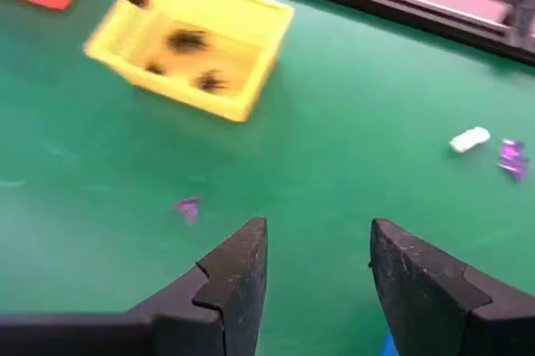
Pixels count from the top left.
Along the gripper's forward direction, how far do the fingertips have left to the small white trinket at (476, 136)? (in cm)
23.2cm.
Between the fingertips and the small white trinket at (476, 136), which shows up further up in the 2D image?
The small white trinket at (476, 136).
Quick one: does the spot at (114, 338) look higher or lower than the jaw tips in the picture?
Lower.
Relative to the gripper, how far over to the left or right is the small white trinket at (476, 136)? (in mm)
Right by 155mm.
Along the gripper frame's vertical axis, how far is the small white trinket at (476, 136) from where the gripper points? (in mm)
Down by 27mm.
